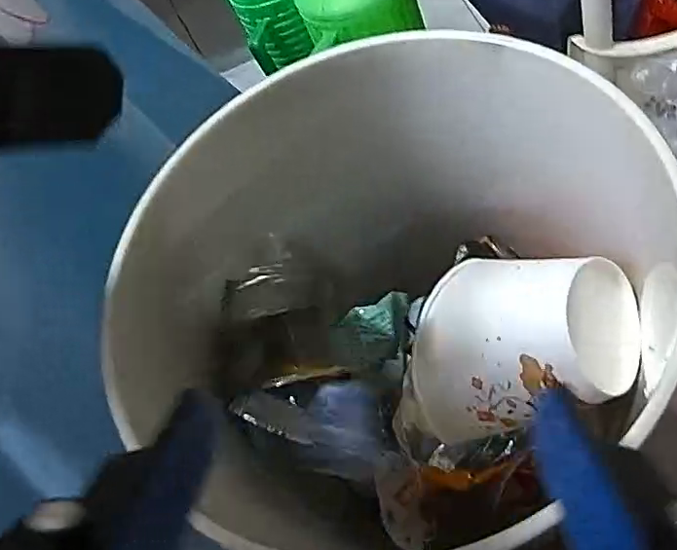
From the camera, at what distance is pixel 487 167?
25.9 centimetres

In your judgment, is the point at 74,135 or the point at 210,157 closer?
the point at 74,135

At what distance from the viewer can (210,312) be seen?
10.11 inches

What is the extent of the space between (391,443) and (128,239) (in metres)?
0.13

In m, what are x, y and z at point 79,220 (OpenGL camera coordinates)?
(-0.116, 0.023, -0.250)

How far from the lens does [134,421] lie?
18.2cm

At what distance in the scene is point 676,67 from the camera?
475 mm

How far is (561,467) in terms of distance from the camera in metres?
0.10

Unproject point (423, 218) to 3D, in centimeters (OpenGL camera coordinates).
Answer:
(4.3, 2.8, -29.9)

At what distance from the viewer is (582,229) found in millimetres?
235

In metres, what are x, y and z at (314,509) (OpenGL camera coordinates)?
(-0.011, -0.101, -0.244)

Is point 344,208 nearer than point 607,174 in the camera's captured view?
No

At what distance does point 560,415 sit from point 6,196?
214 millimetres

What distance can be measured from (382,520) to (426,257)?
139 millimetres

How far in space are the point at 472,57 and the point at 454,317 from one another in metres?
0.10

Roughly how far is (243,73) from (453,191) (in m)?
0.84

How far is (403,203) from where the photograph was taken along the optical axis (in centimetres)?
29.4

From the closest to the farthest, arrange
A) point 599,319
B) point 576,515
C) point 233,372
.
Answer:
point 576,515, point 599,319, point 233,372

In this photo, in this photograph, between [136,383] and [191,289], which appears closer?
[136,383]

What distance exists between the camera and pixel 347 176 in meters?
0.28

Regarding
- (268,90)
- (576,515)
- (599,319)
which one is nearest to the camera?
(576,515)

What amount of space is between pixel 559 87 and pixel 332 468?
16.8cm

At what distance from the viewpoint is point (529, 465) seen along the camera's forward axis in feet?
0.73
